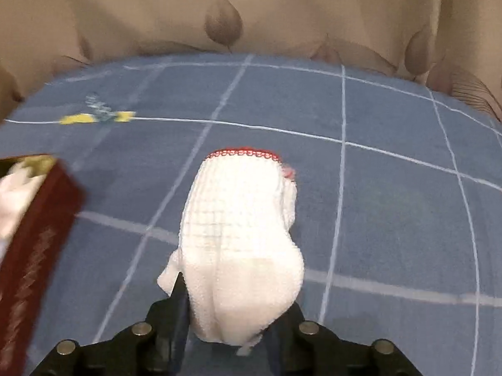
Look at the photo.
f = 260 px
**What's the actual width across the white knitted glove @ (238,259)? (Unit: mm) No need to be exact. Leave out the unit.**
51

**What's the camera's distance to the white knitted glove @ (238,259)? (Unit: mm) No need to be exact. Leave out the unit.**
92

**From the camera, how far is the blue cloth @ (424,255)? (Unit: mm) No need to be exact. Leave out the unit.**
139

